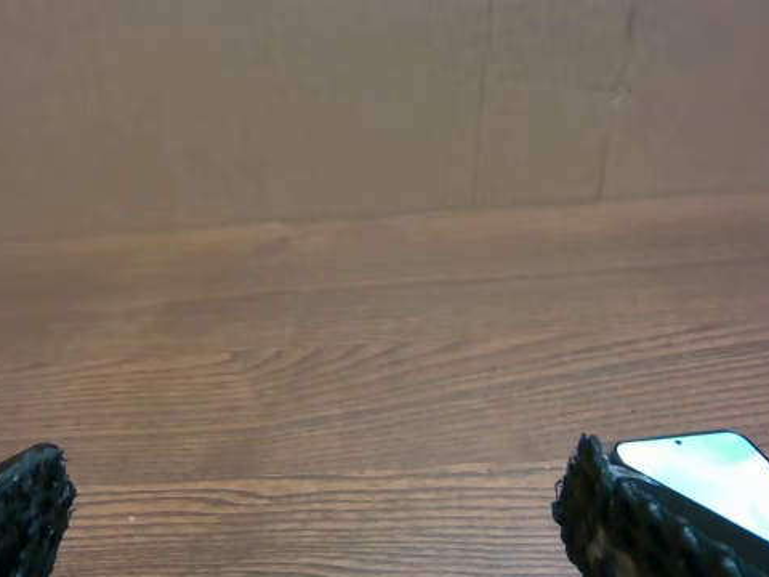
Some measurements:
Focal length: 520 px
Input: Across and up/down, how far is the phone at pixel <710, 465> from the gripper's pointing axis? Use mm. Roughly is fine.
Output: right by 203, down by 130
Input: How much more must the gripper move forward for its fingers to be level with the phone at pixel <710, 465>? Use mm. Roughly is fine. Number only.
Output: 133
